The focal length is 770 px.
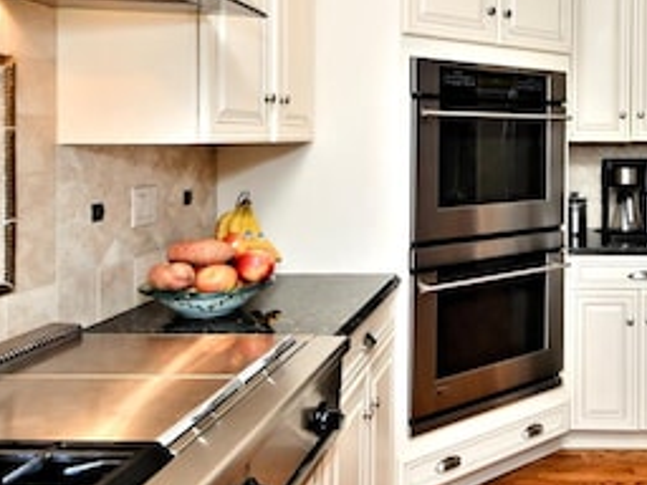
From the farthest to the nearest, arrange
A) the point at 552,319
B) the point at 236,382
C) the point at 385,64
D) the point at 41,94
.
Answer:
the point at 552,319
the point at 385,64
the point at 41,94
the point at 236,382

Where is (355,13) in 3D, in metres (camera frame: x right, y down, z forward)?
(0.10, -0.74, 2.43)

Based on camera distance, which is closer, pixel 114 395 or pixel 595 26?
pixel 114 395

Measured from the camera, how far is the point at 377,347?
7.47 feet

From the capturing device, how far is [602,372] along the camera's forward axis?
3051 mm

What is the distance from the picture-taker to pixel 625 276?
9.75 ft

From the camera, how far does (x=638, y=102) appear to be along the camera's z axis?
10.2 ft

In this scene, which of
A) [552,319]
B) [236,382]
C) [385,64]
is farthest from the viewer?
[552,319]

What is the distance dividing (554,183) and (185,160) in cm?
133

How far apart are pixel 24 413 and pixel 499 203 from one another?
172 centimetres

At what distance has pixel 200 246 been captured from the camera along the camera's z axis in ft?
6.55

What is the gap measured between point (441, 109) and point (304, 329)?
37.9 inches

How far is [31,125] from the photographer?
1.79 meters

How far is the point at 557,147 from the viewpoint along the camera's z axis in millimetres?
2797

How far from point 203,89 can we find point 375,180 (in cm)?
79

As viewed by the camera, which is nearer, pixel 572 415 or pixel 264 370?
pixel 264 370

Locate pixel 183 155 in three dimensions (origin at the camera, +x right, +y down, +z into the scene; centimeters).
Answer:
(-40, -27, 243)

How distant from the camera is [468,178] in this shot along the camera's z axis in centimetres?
258

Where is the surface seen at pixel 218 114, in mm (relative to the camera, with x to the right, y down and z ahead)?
(-237, -307, 1875)

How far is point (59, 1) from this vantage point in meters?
1.76

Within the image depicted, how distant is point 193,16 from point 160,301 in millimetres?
684

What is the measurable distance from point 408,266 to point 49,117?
3.73ft

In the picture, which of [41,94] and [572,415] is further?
[572,415]
